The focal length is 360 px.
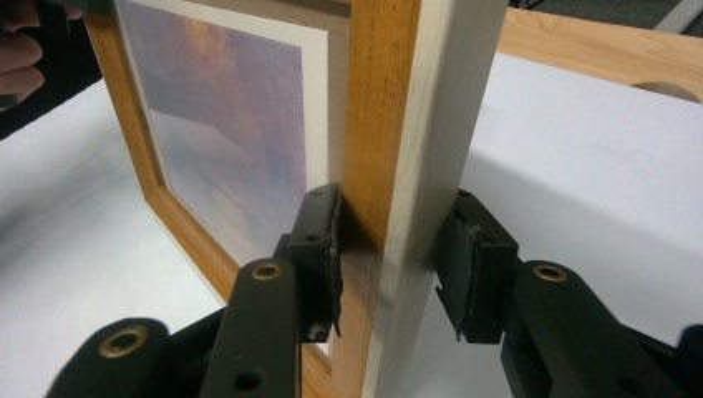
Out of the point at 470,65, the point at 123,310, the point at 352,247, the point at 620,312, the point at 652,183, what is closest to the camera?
the point at 470,65

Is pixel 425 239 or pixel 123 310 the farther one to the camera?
pixel 123 310

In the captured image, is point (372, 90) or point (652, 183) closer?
point (372, 90)

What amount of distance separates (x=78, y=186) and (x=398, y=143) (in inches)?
15.39

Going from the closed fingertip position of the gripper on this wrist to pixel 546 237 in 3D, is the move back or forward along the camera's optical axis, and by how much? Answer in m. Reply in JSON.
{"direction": "forward", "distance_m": 0.088}

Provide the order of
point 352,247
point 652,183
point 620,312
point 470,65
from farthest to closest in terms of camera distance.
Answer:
1. point 652,183
2. point 620,312
3. point 352,247
4. point 470,65

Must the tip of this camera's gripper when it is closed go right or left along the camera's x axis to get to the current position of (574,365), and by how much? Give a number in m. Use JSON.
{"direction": "right", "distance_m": 0.022}

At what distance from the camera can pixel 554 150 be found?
0.233 m

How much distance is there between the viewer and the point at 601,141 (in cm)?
22.8

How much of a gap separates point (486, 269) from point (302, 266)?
0.125 feet

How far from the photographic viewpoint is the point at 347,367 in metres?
0.116

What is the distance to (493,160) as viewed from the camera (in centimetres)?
24.1

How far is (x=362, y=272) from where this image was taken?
0.092 m

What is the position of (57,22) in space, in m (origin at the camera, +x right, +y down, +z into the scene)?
(-0.193, -0.116, 0.236)

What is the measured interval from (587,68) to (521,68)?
0.059 metres

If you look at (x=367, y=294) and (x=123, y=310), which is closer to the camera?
(x=367, y=294)

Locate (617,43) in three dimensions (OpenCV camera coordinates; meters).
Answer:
(0.225, -0.131, 0.302)

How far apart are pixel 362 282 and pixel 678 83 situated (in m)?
0.310

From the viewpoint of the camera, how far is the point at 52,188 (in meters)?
0.360

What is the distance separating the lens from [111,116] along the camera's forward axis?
416 mm

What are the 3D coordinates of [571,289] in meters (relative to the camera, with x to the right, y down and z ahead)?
(0.039, 0.016, 0.063)

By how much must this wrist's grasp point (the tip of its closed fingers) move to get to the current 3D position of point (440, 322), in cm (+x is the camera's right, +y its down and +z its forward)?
(3.8, 5.8, 7.5)

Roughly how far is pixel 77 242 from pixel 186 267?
0.124 metres

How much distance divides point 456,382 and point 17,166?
0.504 metres

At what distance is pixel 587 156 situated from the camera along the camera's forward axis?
22.4cm

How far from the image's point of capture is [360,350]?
0.103 m

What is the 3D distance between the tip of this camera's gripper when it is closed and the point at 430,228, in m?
0.029
